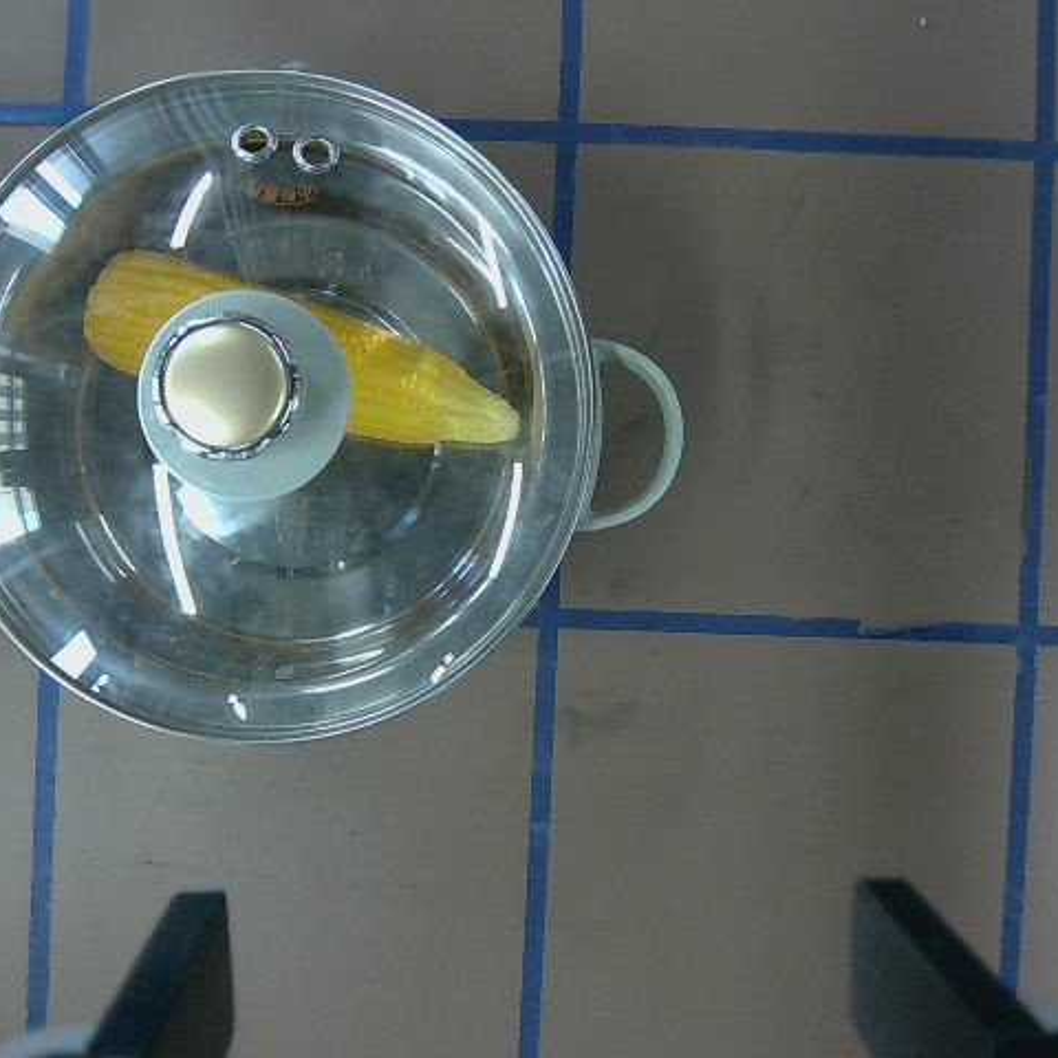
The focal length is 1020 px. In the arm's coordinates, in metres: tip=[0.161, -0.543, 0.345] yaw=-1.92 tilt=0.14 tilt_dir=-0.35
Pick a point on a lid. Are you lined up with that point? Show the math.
Lid: pixel (223, 386)
Spot straight below the gripper: (485, 677)
Gap right in the picture ≈ -0.080 m
Gap up in the picture ≈ 0.108 m
Picture right, in the arm's axes = (cos(yaw), sin(yaw)) = (cos(-1.92), sin(-1.92)) = (-0.342, -0.940)
Picture up, in the arm's axes = (-sin(yaw), cos(yaw)) = (0.940, -0.342)
Move = gap right × picture right + gap up × picture up = -0.080 × (-0.342, -0.940) + 0.108 × (0.940, -0.342) = (0.129, 0.038) m
Goal = tip + move = (0.161, -0.543) + (0.129, 0.038) = (0.290, -0.505) m
Length of the move = √(0.129² + 0.038²) = 0.134 m
Lined up (within 0.02 m)? 0.134 ≥ 0.02, so no
